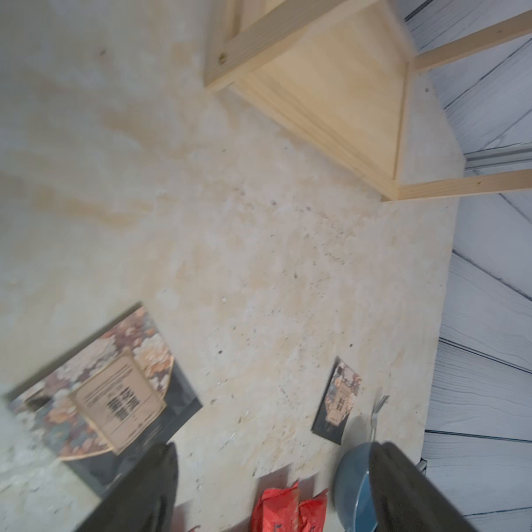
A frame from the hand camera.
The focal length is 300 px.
Looking at the image, the beige label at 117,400 is positioned relative to the blue bowl at 350,514 in this vertical direction: up.
Compared with the beige label, the blue bowl at 350,514 sits to the right in the photo.
toward the beige label, the camera-relative depth direction for the blue bowl at 350,514: closer
